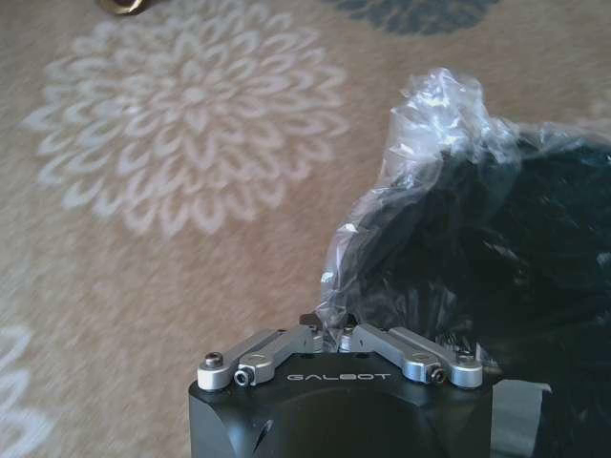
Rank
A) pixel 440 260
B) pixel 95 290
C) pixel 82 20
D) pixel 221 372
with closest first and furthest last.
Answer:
1. pixel 221 372
2. pixel 440 260
3. pixel 95 290
4. pixel 82 20

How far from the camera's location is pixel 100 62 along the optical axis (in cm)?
56.1

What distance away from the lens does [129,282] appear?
1.419 feet

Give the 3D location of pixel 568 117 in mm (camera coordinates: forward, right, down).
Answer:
(567, 397, -178)

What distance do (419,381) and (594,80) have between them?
70.1 centimetres

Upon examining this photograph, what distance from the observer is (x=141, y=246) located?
0.450 metres

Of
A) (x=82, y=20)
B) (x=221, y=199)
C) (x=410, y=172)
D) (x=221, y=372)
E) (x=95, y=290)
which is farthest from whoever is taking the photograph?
(x=82, y=20)

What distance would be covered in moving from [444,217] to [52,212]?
467mm

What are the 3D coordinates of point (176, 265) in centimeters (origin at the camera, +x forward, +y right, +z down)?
(44.4, -15.5, 3.7)

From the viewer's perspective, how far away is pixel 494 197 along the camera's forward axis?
0.204m

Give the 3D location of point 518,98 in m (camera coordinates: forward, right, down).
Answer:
(0.576, 0.326, -0.210)

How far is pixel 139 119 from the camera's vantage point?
52.3 centimetres

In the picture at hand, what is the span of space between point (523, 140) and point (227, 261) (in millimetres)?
342

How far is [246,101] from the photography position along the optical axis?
0.546m

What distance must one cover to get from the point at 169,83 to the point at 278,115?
17.1 centimetres

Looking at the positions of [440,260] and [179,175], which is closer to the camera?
[440,260]

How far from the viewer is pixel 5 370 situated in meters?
0.389

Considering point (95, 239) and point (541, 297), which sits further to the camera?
point (95, 239)

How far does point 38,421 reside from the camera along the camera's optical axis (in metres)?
0.373

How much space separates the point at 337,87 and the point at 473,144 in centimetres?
42.7

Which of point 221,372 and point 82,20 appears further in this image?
point 82,20

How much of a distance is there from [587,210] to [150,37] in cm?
62.7

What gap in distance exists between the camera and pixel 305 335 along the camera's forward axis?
164mm
